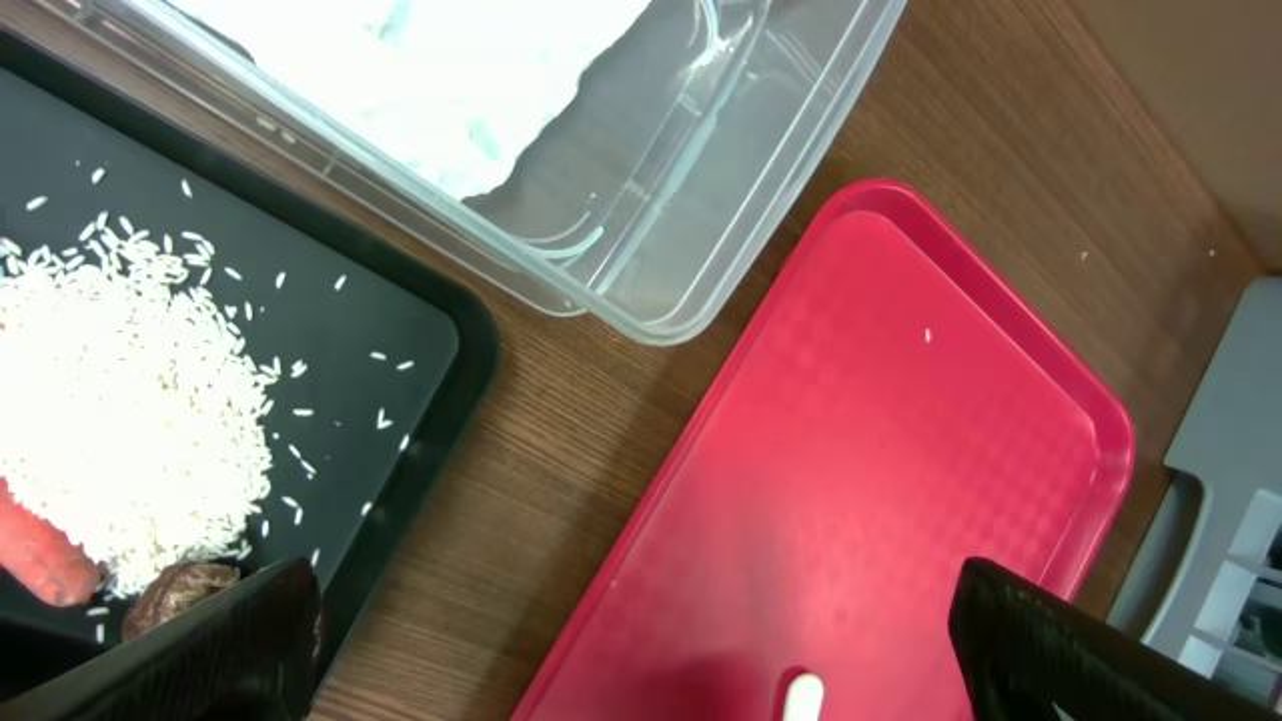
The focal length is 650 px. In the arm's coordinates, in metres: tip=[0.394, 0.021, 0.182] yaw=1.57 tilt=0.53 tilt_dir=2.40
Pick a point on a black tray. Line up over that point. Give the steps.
Black tray: at (403, 313)
Where the gripper would land: (475, 411)
Offset right in the picture ≈ -0.026 m
Offset up in the picture ≈ 0.040 m
Picture right, in the arm's axes = (cos(yaw), sin(yaw)) = (cos(1.57), sin(1.57)) = (0.001, 1.000)
Picture up, in the arm's axes = (-sin(yaw), cos(yaw)) = (-1.000, 0.001)
Move = offset right * picture right + offset up * picture up = -0.026 * (0.001, 1.000) + 0.040 * (-1.000, 0.001) = (-0.040, -0.026) m
Goal = tip + move = (0.394, 0.021) + (-0.040, -0.026) = (0.354, -0.005) m
Distance to move = sqrt((-0.040)^2 + (-0.026)^2) = 0.048 m
Lined up to begin with (within 0.02 m)? 0.048 >= 0.02, so no
